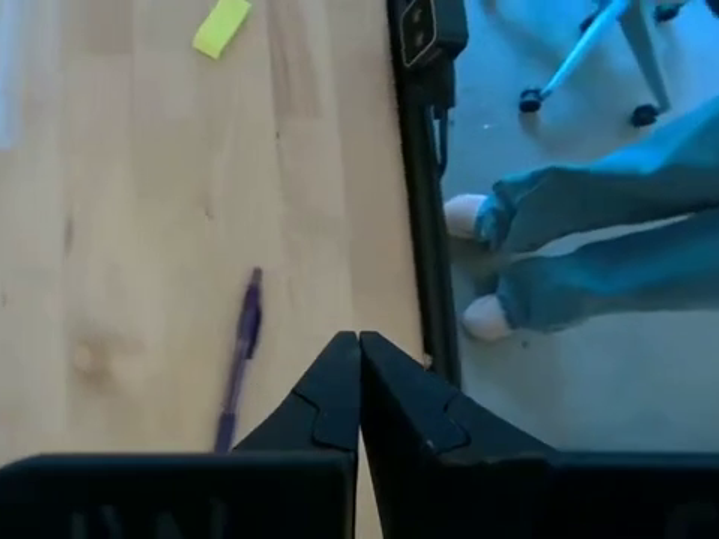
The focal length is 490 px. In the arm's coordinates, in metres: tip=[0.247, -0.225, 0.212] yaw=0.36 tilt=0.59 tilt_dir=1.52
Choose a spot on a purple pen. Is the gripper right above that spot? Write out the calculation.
Purple pen: at (241, 352)
Spot straight below the gripper: (239, 364)
Gap right in the image ≈ 0.002 m
Gap up in the image ≈ 0.008 m
Image right, in the arm's axes = (cos(yaw), sin(yaw)) = (cos(0.36), sin(0.36)) = (0.936, 0.352)
Image up, in the arm's axes = (-sin(yaw), cos(yaw)) = (-0.352, 0.936)
Move = gap right * image right + gap up * image up = 0.002 * (0.936, 0.352) + 0.008 * (-0.352, 0.936) = (-0.001, 0.008) m
Goal = tip + move = (0.247, -0.225) + (-0.001, 0.008) = (0.246, -0.217) m
Distance to move = sqrt((-0.001)^2 + 0.008^2) = 0.008 m
Lined up (within 0.02 m)? 0.008 < 0.02, so yes
